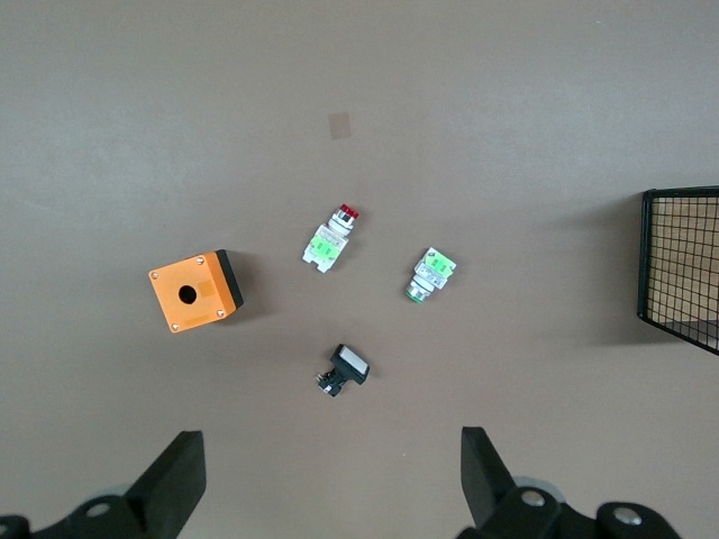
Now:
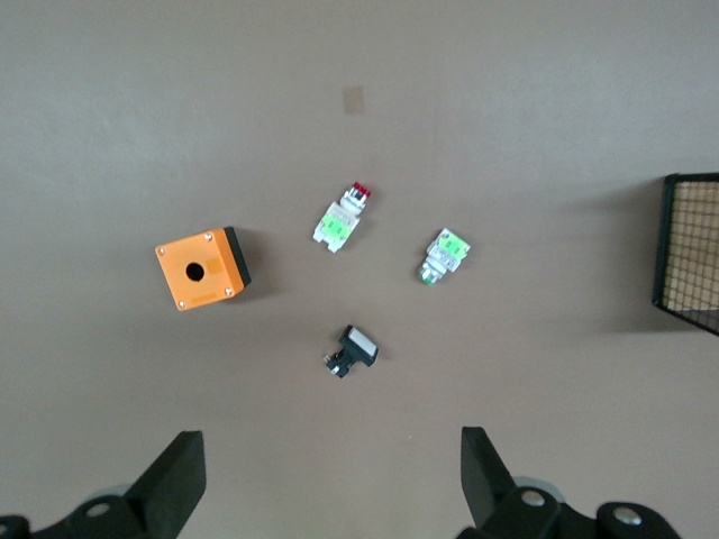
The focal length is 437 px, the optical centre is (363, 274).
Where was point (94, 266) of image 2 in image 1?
[90, 291]
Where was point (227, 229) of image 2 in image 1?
[219, 252]
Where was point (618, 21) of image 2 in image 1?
[589, 47]
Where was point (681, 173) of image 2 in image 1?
[657, 189]
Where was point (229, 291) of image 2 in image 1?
[221, 313]
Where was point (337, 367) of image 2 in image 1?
[329, 386]
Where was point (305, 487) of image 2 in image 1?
[300, 508]
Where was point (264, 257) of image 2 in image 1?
[256, 279]
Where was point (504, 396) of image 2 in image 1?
[496, 412]
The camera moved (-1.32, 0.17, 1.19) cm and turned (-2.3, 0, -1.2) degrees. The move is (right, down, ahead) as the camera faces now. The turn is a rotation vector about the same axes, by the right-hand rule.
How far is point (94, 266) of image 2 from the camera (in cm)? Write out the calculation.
In image 1: (90, 291)
Lens distortion: small
Corrected for the turn = (90, 291) rotated by (2.3, 0, 1.2) degrees = (90, 268)
Disparity in x = 90 - 94 = -4 px, too small to triangulate
Depth ≈ 56.0 cm
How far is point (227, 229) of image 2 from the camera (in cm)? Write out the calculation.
In image 1: (219, 252)
Lens distortion: small
Corrected for the turn = (219, 252) rotated by (2.3, 0, 1.2) degrees = (219, 231)
Disparity in x = 219 - 227 = -8 px, too small to triangulate
Depth ≈ 52.1 cm
